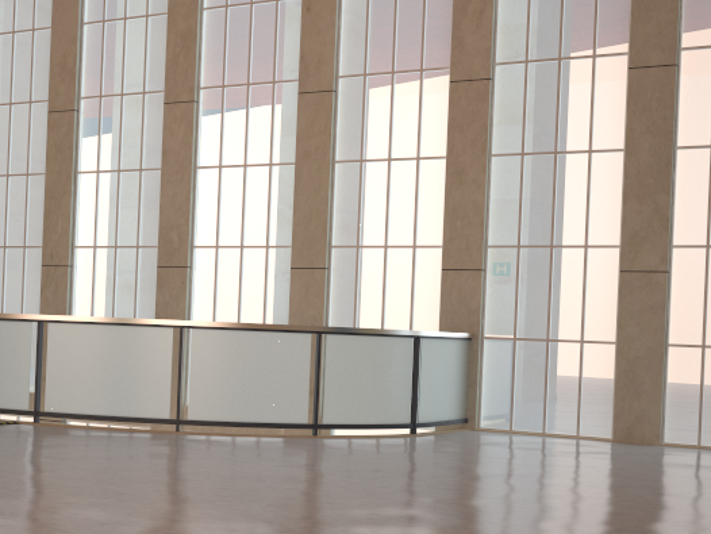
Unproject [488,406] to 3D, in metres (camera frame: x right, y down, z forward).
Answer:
(2.44, 2.56, 22.01)

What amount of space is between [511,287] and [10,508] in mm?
13288

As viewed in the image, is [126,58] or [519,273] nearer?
[519,273]

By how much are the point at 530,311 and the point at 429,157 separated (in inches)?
140

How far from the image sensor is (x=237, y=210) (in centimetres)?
2480

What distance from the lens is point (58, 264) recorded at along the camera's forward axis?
87.7 feet

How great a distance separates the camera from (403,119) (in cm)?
2322

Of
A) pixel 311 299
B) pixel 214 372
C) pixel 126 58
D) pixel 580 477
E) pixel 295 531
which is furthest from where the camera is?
pixel 126 58

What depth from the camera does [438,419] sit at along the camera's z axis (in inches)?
821

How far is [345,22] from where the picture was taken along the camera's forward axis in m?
23.9

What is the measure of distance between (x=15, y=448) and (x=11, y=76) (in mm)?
14882

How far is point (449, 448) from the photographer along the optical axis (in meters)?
18.1

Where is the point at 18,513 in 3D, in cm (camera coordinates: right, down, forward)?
(-288, 210, 998)

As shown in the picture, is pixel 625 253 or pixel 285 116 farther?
pixel 285 116

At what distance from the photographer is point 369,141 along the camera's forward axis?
23.5m

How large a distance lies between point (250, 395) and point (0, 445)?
4447mm

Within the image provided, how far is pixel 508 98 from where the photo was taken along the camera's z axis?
22.3 metres

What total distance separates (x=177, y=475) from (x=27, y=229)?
15.7 m

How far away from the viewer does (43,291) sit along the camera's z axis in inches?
1059

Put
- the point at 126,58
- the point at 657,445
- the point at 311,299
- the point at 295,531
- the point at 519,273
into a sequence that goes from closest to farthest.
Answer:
1. the point at 295,531
2. the point at 657,445
3. the point at 519,273
4. the point at 311,299
5. the point at 126,58

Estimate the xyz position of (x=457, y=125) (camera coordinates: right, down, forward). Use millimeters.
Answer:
(1879, -2618, 22537)

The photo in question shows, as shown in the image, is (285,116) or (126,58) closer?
(285,116)

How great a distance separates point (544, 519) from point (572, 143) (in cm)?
1166
